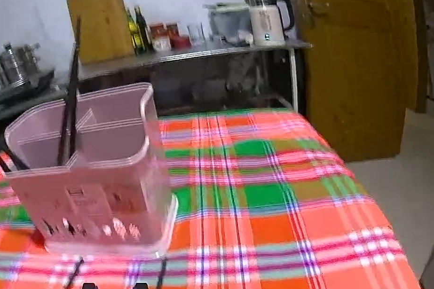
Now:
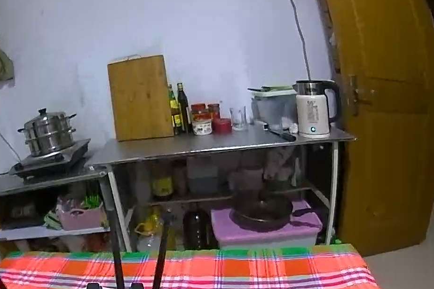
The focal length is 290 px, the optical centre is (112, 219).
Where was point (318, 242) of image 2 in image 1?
hidden
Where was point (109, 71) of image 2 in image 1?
[68, 3]
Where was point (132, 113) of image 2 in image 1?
[94, 38]
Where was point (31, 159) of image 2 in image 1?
[1, 90]
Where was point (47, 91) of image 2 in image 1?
[11, 30]
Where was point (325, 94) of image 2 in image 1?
[276, 5]
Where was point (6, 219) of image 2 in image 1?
out of view
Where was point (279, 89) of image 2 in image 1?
[233, 6]
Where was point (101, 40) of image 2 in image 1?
out of view
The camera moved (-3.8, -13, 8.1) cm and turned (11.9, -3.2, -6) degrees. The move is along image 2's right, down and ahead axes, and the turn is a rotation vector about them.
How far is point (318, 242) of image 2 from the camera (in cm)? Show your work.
Same point in image 1: hidden, so can't triangulate
Depth by eye: about 113.8 cm
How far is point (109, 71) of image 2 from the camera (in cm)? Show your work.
Same point in image 1: (68, 3)
Lens distortion: too large to triangulate
Depth by eye: about 141.6 cm
